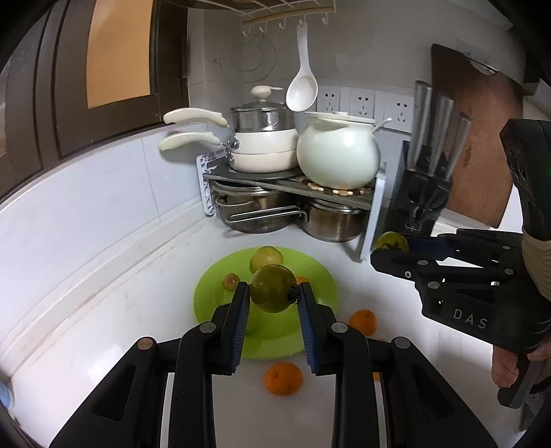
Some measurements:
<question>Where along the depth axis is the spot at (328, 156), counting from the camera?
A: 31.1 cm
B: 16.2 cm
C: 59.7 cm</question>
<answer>A</answer>
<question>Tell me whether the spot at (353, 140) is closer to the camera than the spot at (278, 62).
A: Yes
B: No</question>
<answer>A</answer>
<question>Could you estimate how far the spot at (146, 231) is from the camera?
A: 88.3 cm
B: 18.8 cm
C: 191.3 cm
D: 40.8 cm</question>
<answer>D</answer>
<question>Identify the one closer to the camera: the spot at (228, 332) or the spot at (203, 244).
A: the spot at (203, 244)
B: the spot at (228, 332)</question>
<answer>B</answer>
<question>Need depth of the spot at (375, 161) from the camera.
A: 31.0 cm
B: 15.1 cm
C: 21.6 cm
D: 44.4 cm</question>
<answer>A</answer>
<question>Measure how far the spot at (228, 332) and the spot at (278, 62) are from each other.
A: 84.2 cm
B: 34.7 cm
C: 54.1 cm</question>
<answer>C</answer>
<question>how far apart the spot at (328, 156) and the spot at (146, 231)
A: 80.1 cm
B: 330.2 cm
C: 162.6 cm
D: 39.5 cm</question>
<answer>D</answer>
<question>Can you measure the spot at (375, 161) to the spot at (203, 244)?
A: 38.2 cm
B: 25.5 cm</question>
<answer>A</answer>
